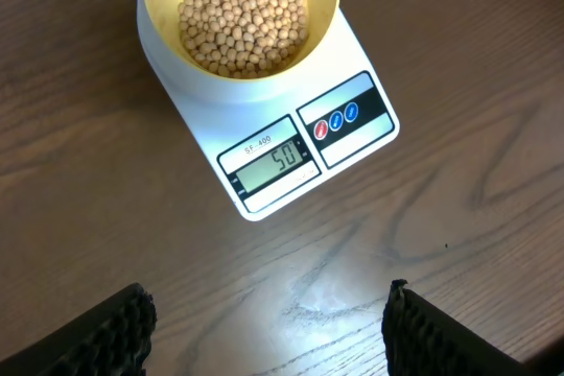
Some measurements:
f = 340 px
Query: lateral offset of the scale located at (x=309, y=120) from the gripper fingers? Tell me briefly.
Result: Close to 3.0 cm to the right.
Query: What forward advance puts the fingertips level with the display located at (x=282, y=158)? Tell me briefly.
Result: Approx. 18.4 cm.
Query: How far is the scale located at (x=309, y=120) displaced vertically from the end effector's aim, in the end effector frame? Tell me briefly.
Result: Estimate: 0.2 cm up.
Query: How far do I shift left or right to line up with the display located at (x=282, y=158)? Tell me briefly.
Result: About 0.9 cm to the right, I think.
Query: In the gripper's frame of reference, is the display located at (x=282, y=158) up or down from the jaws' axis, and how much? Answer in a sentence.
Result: You'd move 2.6 cm down.
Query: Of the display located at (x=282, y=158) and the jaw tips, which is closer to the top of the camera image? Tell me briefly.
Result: The display located at (x=282, y=158) is nearer the top of the camera image than the jaw tips.
